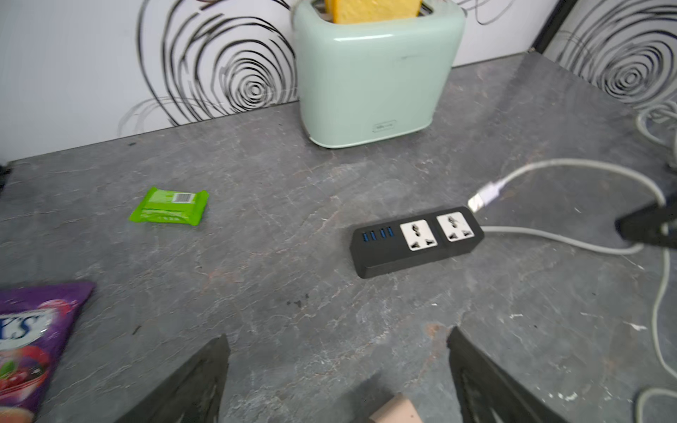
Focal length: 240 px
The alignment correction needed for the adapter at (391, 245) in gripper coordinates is 6.3 cm to the right and 6.6 cm down.
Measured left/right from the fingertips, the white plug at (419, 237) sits 9.9 cm to the right.
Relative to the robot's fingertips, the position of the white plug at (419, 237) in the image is higher.
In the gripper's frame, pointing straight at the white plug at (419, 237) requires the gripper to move down.
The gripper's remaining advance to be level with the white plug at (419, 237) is 17.7 cm.
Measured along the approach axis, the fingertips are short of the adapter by 16.6 cm.
